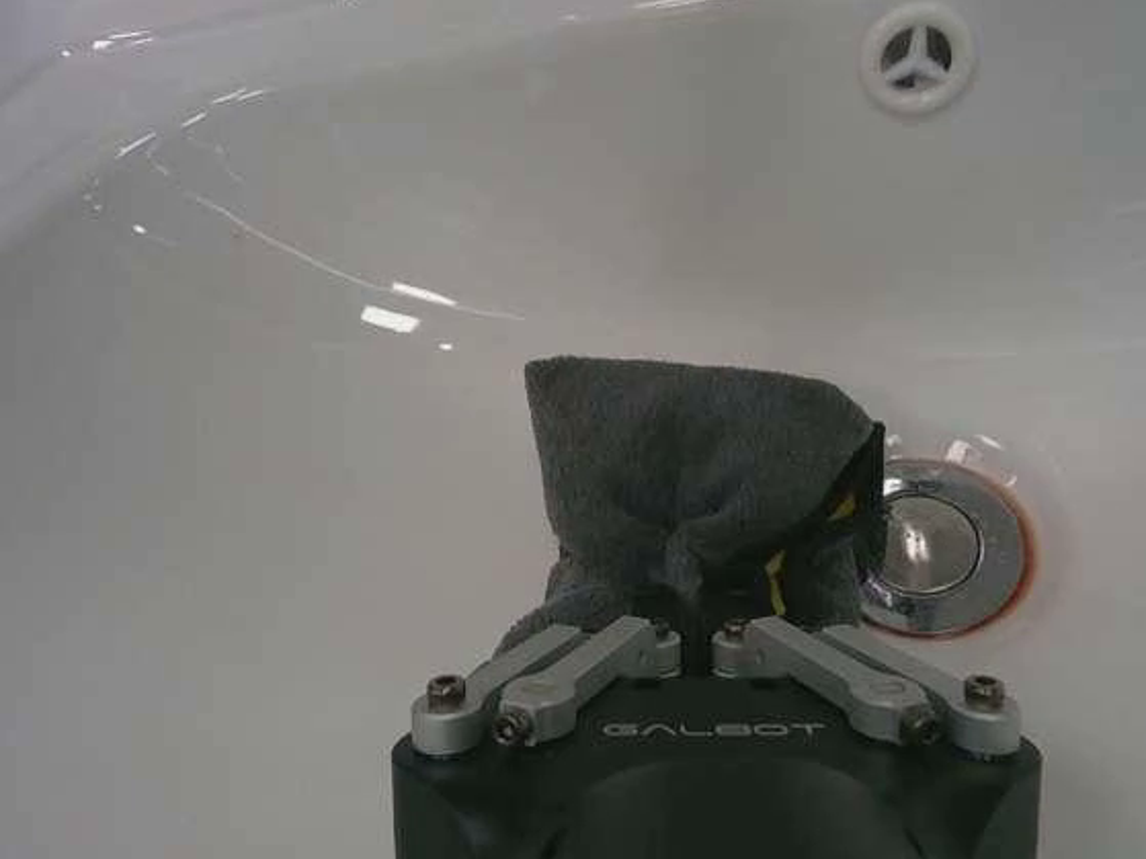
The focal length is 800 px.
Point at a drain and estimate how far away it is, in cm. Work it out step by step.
Pixel: (950, 573)
Edge pixels: (933, 634), (965, 469)
Size in the image = √((965 − 933)² + (634 − 469)²) = 168 px
Physical size ≈ 5.0 cm
Distance = focal length × physical size ÷ size in the image = 800 × 5.0 ÷ 168 = 23.8 cm
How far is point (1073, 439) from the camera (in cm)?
23.2
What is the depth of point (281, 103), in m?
0.268
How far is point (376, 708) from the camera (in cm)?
25.9
